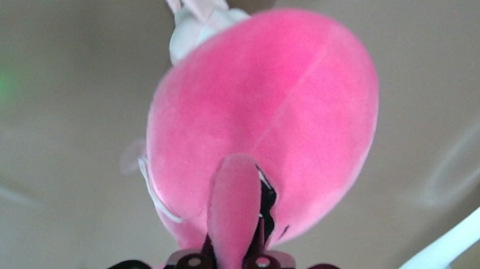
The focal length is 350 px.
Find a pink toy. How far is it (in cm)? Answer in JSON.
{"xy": [275, 95], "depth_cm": 20.6}
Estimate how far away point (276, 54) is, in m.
0.22
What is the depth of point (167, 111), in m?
0.22
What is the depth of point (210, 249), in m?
0.13
